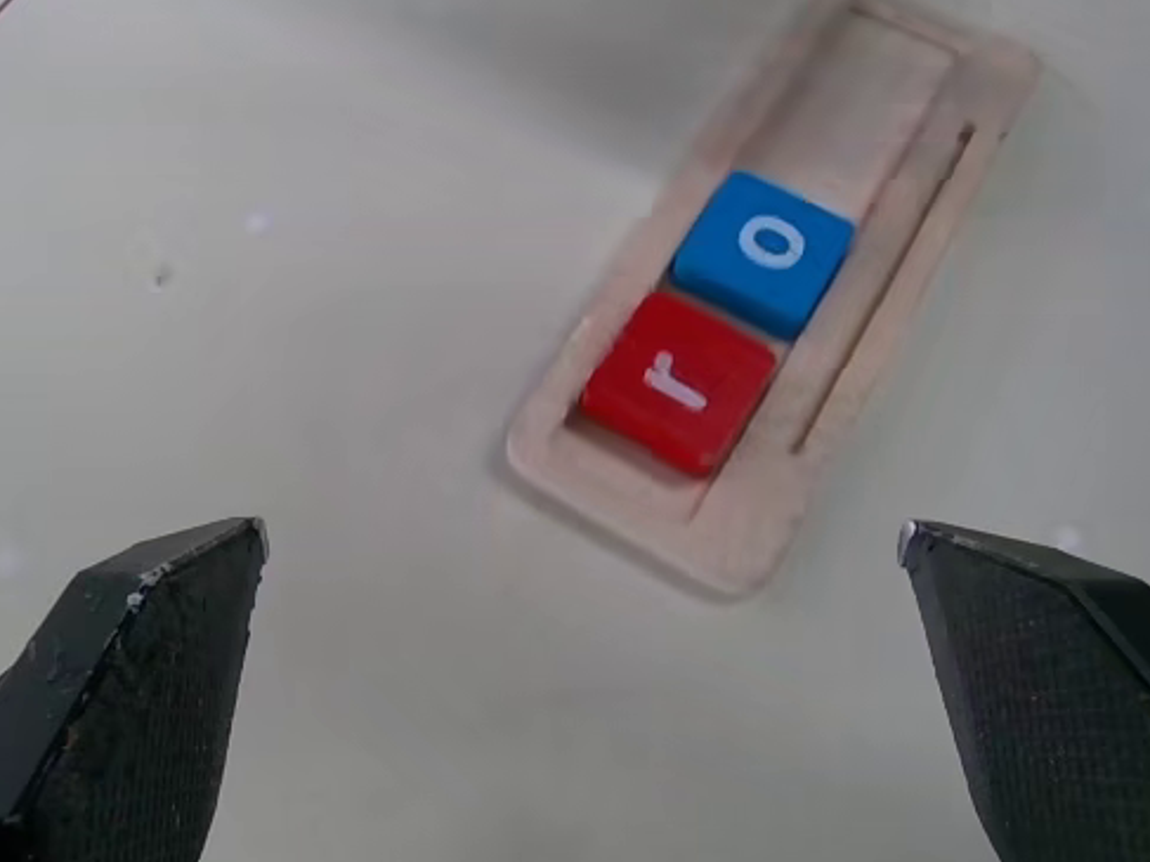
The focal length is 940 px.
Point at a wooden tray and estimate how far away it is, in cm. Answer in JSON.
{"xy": [874, 114], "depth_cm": 22.4}
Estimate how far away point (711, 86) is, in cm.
22.9
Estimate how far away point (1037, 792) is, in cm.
7.7
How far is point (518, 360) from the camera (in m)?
0.199
